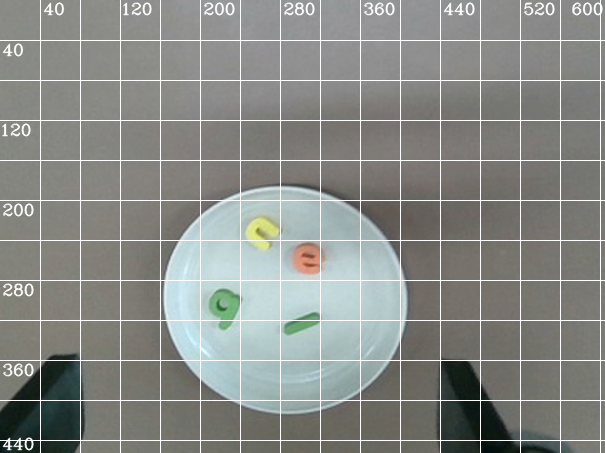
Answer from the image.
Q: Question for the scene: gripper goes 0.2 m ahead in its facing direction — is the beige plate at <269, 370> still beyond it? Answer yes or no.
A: Yes
